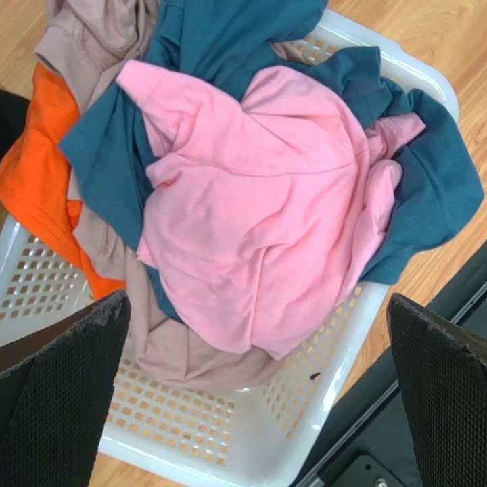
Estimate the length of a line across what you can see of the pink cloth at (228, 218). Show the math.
Physical size ≈ 21.7 cm
Opposite edges: (190, 326), (283, 67)
Size in the image = √((283 − 190)² + (326 − 67)²) = 275 px
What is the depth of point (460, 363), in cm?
9.5
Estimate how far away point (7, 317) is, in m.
0.33
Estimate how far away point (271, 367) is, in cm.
39.0
